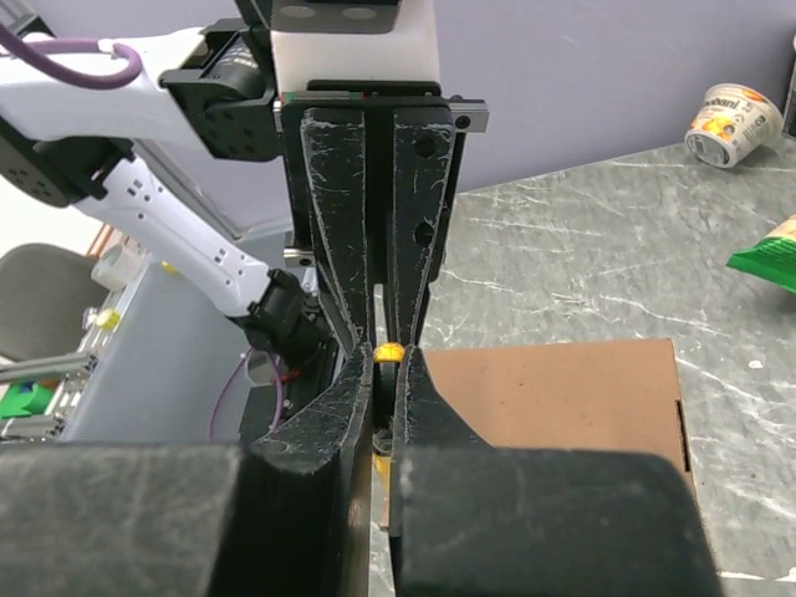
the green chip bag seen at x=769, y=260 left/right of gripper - Right.
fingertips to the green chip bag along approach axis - 220 millimeters.
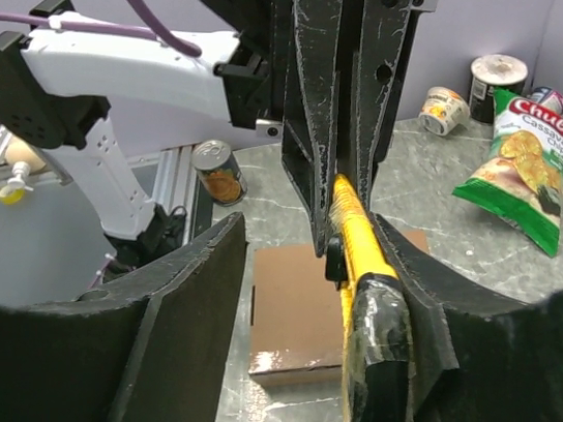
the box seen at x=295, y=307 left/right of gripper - Left.
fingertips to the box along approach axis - 133 millimeters.
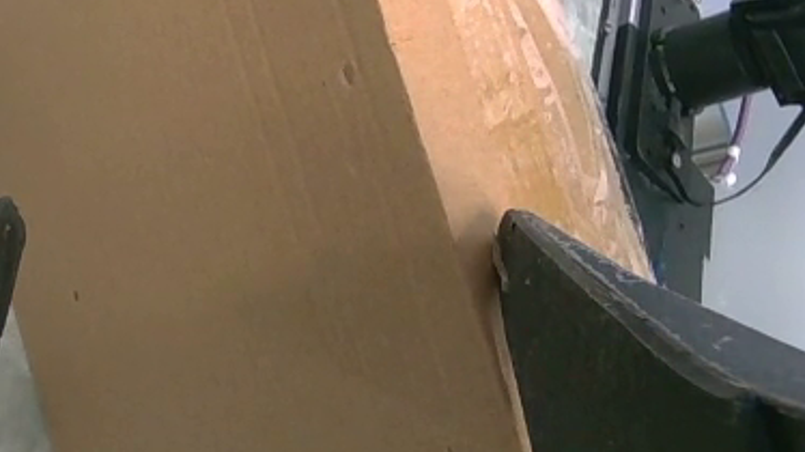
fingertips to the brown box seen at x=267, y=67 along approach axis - 36 millimeters.
